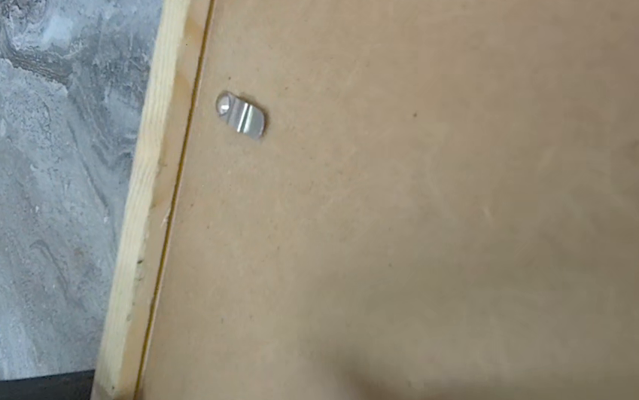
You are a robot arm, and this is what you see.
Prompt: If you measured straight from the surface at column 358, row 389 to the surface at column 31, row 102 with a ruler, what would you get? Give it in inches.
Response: Somewhere around 9.3 in.

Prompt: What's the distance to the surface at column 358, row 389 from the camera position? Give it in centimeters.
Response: It's roughly 11.2 cm from the lens.

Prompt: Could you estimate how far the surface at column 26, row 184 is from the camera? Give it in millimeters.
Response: 259 mm.

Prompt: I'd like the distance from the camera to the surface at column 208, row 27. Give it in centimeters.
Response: Roughly 14.7 cm from the viewpoint.

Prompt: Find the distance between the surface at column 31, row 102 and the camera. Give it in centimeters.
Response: It's about 25.9 cm away.

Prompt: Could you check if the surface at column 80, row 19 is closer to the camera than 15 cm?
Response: nope

